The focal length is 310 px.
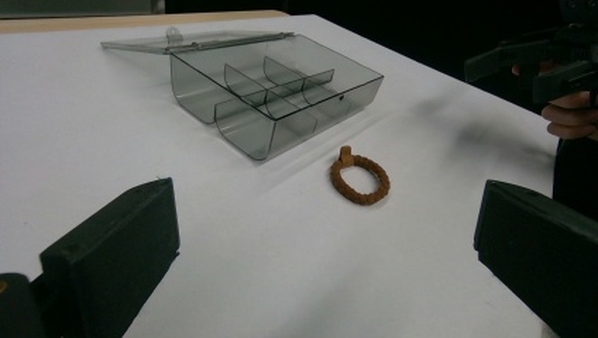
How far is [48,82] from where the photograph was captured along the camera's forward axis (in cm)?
25.7

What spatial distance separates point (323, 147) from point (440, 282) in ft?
0.47

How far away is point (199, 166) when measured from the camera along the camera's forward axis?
22.3 centimetres

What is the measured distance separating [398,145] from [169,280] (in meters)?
0.25

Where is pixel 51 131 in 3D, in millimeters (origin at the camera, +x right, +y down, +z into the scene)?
(-175, -26, 215)

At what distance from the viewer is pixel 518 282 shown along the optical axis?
0.07 metres

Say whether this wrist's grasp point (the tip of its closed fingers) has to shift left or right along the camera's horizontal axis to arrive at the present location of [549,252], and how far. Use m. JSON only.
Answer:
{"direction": "right", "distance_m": 0.039}

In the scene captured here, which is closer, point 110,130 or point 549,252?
point 549,252

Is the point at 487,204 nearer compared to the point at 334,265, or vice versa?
the point at 487,204

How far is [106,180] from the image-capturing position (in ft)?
0.64

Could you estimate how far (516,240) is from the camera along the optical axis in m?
0.07

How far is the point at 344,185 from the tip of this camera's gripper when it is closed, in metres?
0.12

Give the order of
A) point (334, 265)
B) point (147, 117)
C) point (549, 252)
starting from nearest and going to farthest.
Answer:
1. point (549, 252)
2. point (334, 265)
3. point (147, 117)

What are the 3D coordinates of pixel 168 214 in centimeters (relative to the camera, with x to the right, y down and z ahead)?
(-3.4, 1.2, 7.9)

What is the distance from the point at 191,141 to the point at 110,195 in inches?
2.94

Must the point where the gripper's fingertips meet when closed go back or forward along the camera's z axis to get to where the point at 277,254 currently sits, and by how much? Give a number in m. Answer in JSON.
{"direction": "forward", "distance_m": 0.070}

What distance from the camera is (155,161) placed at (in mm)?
217

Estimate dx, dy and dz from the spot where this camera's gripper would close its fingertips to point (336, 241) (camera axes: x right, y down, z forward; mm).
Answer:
(15, 41, 88)

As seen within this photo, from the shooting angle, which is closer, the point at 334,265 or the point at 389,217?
the point at 334,265

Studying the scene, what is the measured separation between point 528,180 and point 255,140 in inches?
11.64

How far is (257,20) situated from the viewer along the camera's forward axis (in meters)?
0.53

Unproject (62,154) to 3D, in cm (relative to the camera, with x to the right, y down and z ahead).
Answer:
(-15.7, -0.9, 20.2)

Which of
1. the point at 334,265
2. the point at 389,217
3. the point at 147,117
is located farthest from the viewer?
the point at 147,117

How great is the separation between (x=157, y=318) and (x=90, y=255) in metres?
0.10

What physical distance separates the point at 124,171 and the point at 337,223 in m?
0.15

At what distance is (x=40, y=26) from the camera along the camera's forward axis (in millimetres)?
334

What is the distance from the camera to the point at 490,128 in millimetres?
407
